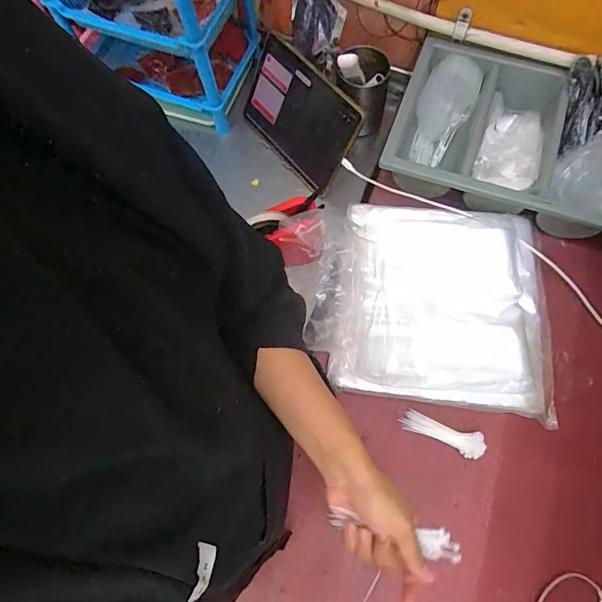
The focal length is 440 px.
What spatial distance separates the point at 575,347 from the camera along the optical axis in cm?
66.0

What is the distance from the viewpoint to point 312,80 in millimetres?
736

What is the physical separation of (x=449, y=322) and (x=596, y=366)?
0.777ft

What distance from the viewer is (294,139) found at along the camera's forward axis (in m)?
0.812

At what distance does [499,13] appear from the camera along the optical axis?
75.2 cm

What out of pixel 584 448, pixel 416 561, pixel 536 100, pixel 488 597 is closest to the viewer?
pixel 416 561

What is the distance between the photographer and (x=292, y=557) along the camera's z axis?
57.1 centimetres

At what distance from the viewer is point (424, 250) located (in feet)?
2.182

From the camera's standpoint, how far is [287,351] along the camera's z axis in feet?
1.396

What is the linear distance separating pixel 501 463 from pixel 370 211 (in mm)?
424

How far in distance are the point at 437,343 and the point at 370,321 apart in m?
0.099

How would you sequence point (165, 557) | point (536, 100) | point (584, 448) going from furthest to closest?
point (536, 100) > point (584, 448) > point (165, 557)

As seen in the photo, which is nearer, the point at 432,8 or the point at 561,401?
the point at 561,401

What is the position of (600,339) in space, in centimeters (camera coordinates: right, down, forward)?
(45.7, 6.0, 66.5)

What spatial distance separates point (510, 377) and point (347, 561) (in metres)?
0.320

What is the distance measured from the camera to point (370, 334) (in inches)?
24.79

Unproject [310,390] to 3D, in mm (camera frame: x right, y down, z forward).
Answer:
(9, 85, 415)

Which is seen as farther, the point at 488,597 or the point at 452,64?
the point at 452,64

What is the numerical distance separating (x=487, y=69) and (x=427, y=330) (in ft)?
1.602

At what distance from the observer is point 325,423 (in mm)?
405

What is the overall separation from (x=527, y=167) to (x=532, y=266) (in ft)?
0.531

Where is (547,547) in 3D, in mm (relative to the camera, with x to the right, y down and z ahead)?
(317, 317, 560)

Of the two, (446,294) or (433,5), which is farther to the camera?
(433,5)
